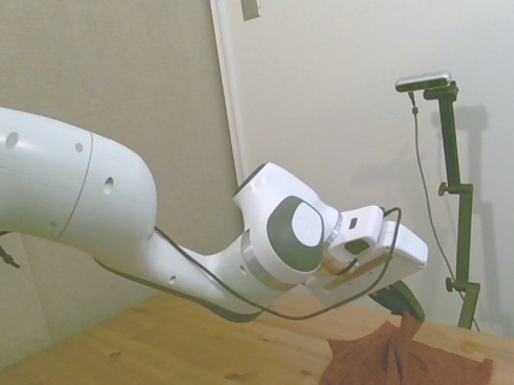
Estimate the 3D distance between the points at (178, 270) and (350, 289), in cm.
27.0
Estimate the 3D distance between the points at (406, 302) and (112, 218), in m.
0.456
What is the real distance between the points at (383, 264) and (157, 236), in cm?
30.8
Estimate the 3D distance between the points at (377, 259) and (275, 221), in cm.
17.9
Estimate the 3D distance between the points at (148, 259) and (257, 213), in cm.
14.0
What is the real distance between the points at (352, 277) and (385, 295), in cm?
6.2
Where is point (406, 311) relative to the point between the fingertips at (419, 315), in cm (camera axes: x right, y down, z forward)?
-2.4, -1.0, -1.3
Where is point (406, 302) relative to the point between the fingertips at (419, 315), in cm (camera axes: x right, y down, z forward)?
-2.8, -2.5, -2.8
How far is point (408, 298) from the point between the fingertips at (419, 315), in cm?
4.7
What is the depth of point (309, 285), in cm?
73.2
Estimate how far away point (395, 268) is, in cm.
65.3
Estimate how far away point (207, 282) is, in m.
0.608
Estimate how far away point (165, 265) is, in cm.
56.8
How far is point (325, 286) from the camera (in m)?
0.728
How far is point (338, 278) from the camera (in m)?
0.705
